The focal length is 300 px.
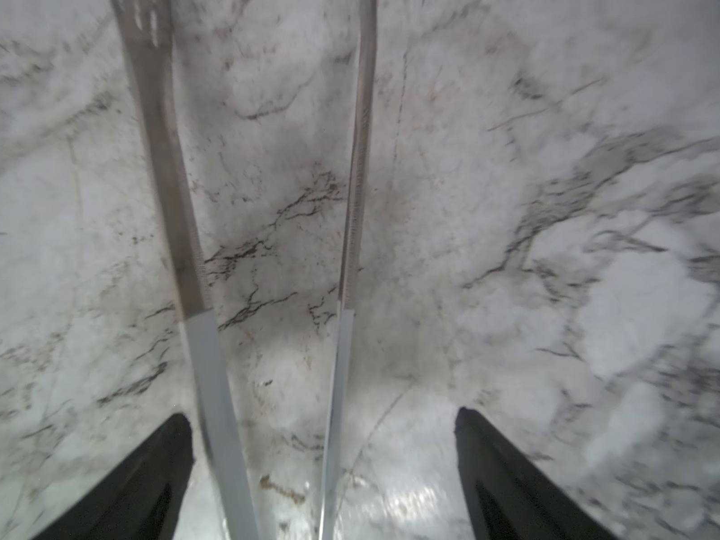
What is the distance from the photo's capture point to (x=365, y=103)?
0.124 m

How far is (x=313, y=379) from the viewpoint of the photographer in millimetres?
121

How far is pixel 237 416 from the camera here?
0.382ft

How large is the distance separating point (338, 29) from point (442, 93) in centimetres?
4.9

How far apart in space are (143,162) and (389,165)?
0.100 meters

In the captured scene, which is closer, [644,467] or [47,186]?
[47,186]

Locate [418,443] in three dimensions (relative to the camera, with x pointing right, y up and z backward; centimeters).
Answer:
(2.3, -6.5, -12.6)

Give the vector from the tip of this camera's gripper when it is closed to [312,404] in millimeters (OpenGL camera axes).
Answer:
(-8, -2, -25)

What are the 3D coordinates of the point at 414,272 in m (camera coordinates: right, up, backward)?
(0.021, -0.001, -0.126)

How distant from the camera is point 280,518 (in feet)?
0.390

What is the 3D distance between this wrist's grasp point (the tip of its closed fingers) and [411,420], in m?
0.044

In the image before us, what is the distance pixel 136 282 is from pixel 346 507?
0.389 ft

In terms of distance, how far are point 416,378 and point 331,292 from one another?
0.047 metres

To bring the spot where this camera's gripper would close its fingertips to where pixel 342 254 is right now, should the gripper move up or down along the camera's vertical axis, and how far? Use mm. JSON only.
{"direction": "up", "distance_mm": 54}

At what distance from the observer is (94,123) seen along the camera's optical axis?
0.108 metres

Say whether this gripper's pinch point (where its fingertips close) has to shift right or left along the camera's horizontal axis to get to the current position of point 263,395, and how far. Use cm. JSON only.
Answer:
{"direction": "left", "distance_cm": 2.7}

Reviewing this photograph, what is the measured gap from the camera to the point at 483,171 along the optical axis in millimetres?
130

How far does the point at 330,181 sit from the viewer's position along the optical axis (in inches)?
4.78

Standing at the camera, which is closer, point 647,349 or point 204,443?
point 204,443

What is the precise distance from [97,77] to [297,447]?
161mm

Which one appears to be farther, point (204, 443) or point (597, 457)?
point (597, 457)

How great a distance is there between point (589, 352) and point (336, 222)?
11.4cm

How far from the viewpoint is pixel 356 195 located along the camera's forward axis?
0.123m

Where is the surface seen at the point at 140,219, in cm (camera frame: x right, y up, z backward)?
(-8.9, 1.9, -11.1)

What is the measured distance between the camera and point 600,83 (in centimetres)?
13.6
